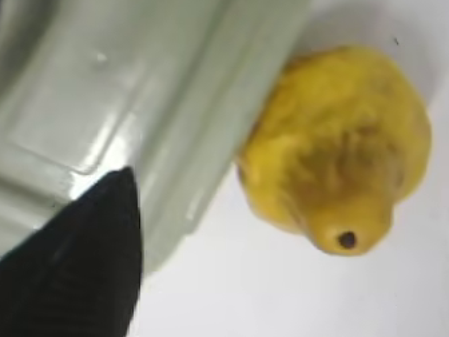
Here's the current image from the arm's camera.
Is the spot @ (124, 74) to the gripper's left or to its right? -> left
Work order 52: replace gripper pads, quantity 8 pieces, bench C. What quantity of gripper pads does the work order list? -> 8 pieces
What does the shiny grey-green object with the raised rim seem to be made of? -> It seems to be made of plastic.
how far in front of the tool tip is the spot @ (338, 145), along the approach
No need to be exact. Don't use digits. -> eight centimetres
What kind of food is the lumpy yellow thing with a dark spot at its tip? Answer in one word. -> Fruit
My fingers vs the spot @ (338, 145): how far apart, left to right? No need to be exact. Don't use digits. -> one centimetre to the right
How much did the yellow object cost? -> Can't tell from the photo.
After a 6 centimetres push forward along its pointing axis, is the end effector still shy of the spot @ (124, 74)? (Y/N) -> Y
